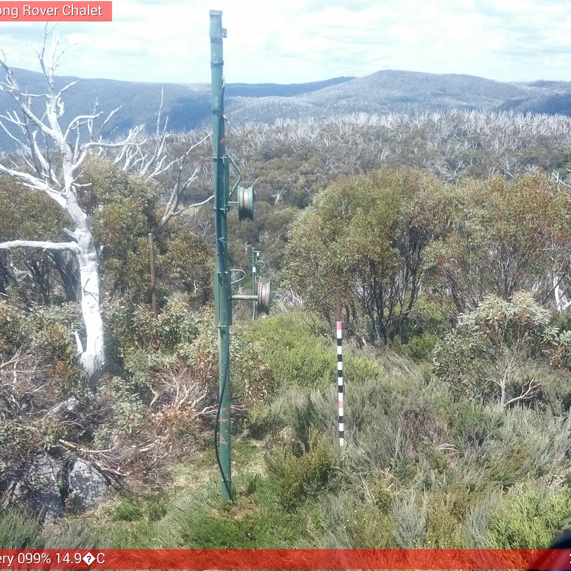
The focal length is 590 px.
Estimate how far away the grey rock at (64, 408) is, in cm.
662.1
